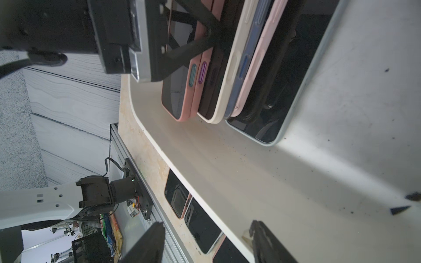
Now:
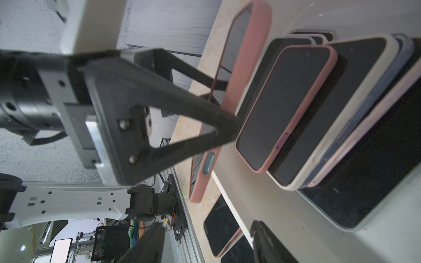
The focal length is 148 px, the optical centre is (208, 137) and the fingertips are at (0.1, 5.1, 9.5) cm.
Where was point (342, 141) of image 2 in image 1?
[251, 53]
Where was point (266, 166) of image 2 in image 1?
[186, 108]
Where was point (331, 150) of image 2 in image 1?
[243, 65]
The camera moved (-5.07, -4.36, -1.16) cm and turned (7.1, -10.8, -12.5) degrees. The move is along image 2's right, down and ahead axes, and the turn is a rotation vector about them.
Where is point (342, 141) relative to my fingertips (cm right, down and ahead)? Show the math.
In image 1: (251, 53)
Lens distortion: small, but non-square pixels can throw off triangulation
Estimated depth ≈ 13.6 cm
Right of the camera = (x - centre x) × depth / focal length = (342 - 208) × 13.6 / 148 = 12.3 cm
Down from the camera = (y - centre y) × depth / focal length = (141 - 137) × 13.6 / 148 = 0.4 cm
From the fingertips = (right, down, depth) - fingertips = (12.3, 0.4, 13.6) - (0.1, 5.1, 9.5) = (12.2, -4.7, 4.1) cm
Between the fingers? no
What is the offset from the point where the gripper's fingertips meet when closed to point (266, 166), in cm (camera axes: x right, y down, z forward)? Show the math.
In image 1: (186, 108)
Lens distortion: small, but non-square pixels can throw off triangulation
Estimated depth ≈ 18.0 cm
Right of the camera ≈ 7.1 cm
Down from the camera ≈ 3.3 cm
From the fingertips = (right, down, depth) - fingertips = (7.1, 3.3, 18.0) - (0.1, 5.1, 9.5) = (7.0, -1.8, 8.5) cm
Between the fingers? no
